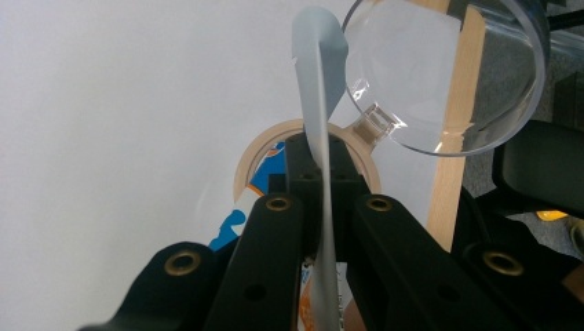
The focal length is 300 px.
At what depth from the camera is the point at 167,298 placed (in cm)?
5.3

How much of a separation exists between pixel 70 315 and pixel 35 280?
0.04m

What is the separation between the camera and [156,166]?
0.25 m

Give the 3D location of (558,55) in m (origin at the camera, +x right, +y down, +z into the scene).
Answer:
(0.989, -0.408, 1.103)

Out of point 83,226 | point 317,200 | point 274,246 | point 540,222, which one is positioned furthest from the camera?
point 540,222

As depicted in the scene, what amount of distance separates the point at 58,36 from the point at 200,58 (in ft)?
0.41

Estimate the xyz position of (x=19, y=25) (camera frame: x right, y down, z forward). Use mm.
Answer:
(-240, -124, 263)

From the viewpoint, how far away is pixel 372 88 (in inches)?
5.84

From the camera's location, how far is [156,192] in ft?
0.79

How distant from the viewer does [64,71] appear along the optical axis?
25.7 cm

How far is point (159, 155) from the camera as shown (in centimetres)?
24.9

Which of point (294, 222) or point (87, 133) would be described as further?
point (87, 133)

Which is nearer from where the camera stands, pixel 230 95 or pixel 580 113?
pixel 230 95

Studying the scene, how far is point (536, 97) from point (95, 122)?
289 mm

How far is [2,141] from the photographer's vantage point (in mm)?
239

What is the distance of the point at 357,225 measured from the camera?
0.07 meters

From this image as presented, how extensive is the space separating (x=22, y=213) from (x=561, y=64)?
153.8 cm
